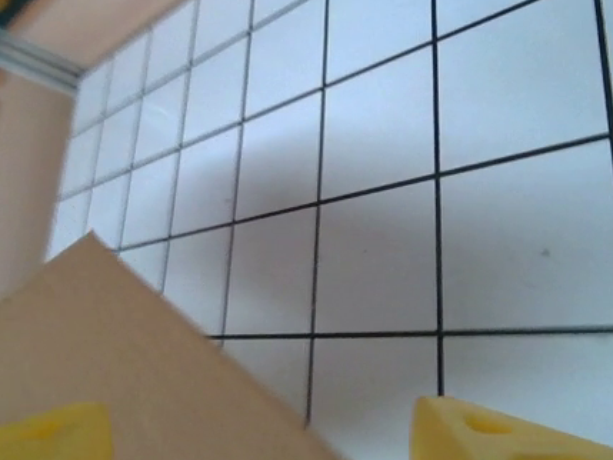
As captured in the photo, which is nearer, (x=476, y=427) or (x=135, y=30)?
(x=476, y=427)

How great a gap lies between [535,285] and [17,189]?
747 mm

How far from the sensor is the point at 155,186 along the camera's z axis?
0.607 meters

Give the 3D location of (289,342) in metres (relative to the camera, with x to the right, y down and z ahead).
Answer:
(-0.014, 0.083, 0.421)

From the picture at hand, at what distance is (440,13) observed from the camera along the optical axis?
40.0 cm

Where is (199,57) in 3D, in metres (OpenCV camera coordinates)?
(-0.118, -0.189, 0.608)

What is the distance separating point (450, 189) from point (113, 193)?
17.70 inches

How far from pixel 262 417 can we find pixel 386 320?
0.183m

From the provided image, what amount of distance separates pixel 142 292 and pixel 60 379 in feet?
0.185

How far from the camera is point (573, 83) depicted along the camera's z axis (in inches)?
12.82

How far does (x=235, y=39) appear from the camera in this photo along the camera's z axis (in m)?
0.568

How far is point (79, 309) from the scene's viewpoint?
0.290 m

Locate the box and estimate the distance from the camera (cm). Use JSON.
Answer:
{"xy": [122, 416], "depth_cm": 22.6}

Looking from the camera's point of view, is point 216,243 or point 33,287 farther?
point 216,243

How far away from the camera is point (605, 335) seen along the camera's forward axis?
0.939 feet

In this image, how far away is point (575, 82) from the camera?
1.070ft

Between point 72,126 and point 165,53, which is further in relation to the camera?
point 72,126

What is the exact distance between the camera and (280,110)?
0.493m
